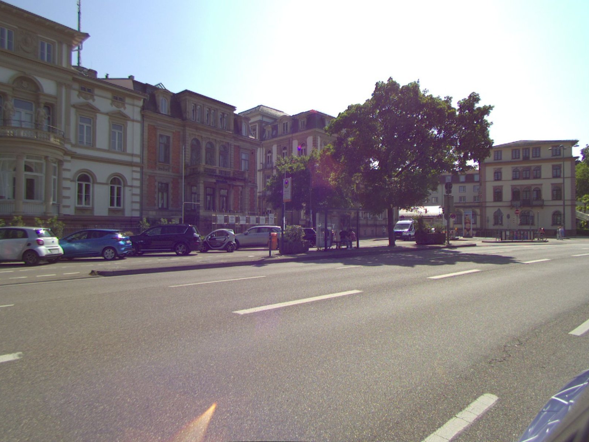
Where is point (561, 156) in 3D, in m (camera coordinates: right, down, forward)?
(45.54, -10.59, 65.74)

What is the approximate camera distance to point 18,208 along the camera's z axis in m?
20.9

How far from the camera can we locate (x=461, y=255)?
18.1 meters

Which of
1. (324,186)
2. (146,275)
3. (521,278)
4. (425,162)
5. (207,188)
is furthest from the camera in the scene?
(324,186)

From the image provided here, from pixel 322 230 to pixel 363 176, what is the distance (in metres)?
7.04

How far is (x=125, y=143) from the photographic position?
95.4ft

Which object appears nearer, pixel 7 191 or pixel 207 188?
pixel 7 191

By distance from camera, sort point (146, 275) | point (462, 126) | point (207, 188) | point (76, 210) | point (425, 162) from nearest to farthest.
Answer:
point (146, 275) < point (462, 126) < point (425, 162) < point (76, 210) < point (207, 188)

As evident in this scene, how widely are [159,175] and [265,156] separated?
3171cm

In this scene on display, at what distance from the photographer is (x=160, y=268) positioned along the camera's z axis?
11.9m

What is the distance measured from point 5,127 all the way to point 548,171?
76953mm

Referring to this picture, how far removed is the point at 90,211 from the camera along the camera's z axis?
27.0 meters

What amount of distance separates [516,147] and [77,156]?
71.7 meters

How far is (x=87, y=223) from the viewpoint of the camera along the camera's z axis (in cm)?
2656

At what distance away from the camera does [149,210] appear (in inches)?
1211

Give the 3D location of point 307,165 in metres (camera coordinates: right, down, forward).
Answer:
(1.46, -6.27, 42.92)

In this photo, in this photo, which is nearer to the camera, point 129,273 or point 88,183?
point 129,273

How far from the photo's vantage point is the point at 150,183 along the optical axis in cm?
3086

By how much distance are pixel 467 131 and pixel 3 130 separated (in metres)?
28.1

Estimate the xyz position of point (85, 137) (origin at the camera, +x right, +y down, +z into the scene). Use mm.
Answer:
(-16647, -6360, 27944)

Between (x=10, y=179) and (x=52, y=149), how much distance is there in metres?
3.16

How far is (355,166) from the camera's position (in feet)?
90.5

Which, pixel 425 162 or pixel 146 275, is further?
pixel 425 162
